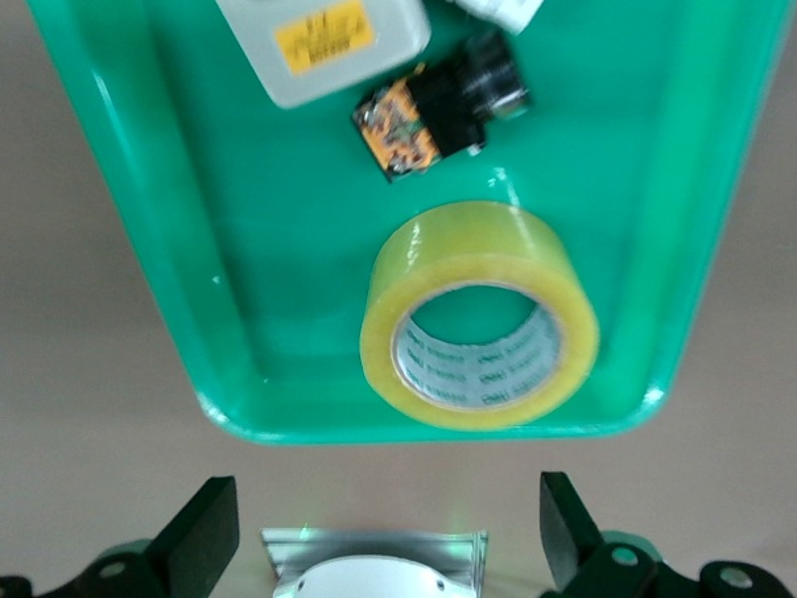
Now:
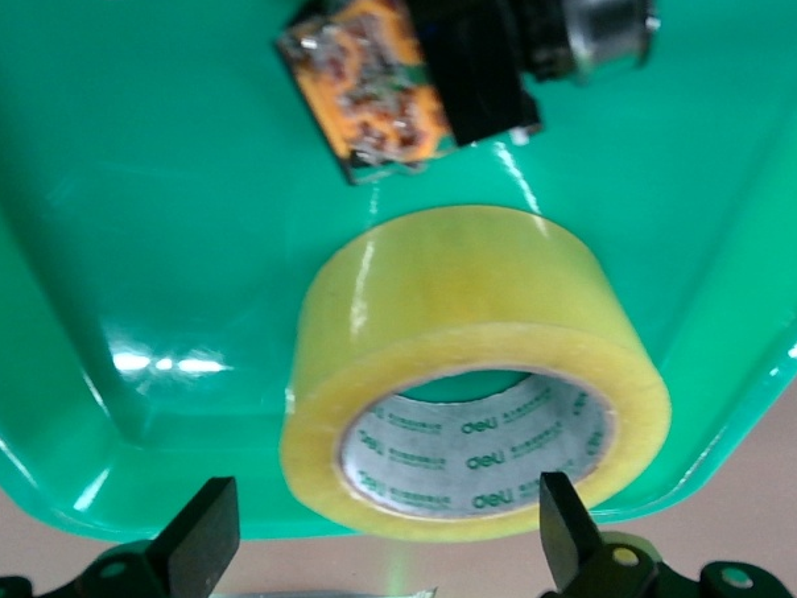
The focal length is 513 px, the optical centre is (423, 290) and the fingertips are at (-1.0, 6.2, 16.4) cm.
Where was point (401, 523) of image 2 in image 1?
[434, 410]
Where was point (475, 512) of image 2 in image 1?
[484, 406]
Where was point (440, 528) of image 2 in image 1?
[460, 417]
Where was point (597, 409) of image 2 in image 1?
[548, 317]
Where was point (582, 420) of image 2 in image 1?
[550, 339]
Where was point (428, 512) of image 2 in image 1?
[452, 404]
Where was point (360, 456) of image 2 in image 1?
[408, 360]
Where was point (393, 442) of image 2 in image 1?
[430, 363]
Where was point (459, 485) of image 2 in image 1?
[473, 390]
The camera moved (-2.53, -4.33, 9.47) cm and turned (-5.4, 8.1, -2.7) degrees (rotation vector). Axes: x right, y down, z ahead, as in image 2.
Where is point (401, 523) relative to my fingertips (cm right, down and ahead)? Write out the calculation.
Same point in image 1: (434, 410)
Lens distortion: small
With the camera's turn undone = (434, 410) rotated by (5.4, -8.1, 2.7) degrees = (357, 359)
Parallax in y = 359 − 523 = -164 px
Pixels from centre = 359 − 290 = 69 px
Depth = (focal length × move down − pixels from centre × move ahead) ÷ parallax = (513 × (-4.33) − 69 × 9.47) ÷ (-164) = (-2221.29 − 653.43) ÷ (-164) = -2874.72 ÷ (-164) = 17.5 cm
Right of the camera = (x − centre x) × depth ÷ focal length = (401 − 423) × 17.5 ÷ 513 = -0.8 cm
Down from the camera = (y − centre y) × depth ÷ focal length = (523 − 290) × 17.5 ÷ 513 = 7.9 cm
Offset = (right, down, depth) − fingertips = (-0.8, 7.9, 17.5) − (-1.0, 6.2, 16.4) = (0.2, 1.7, 1.1) cm
Would the fingertips close on that exact spot? no
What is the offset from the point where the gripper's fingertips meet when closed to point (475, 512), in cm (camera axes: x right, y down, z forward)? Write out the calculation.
Same point in image 1: (484, 406)
Lens distortion: small
With the camera's turn undone = (484, 406) rotated by (5.4, -8.1, 2.7) degrees = (406, 356)
Parallax in y = 356 − 512 = -156 px
Pixels from centre = 356 − 290 = 66 px
Depth = (focal length × move down − pixels from centre × move ahead) ÷ parallax = (513 × (-4.33) − 66 × 9.47) ÷ (-156) = (-2221.29 − 625.02) ÷ (-156) = -2846.31 ÷ (-156) = 18.2 cm
Right of the camera = (x − centre x) × depth ÷ focal length = (475 − 423) × 18.2 ÷ 513 = 1.8 cm
Down from the camera = (y − centre y) × depth ÷ focal length = (512 − 290) × 18.2 ÷ 513 = 7.9 cm
Offset = (right, down, depth) − fingertips = (1.8, 7.9, 18.2) − (-1.0, 6.2, 16.4) = (2.8, 1.7, 1.8) cm
Would the fingertips close on that exact spot? no
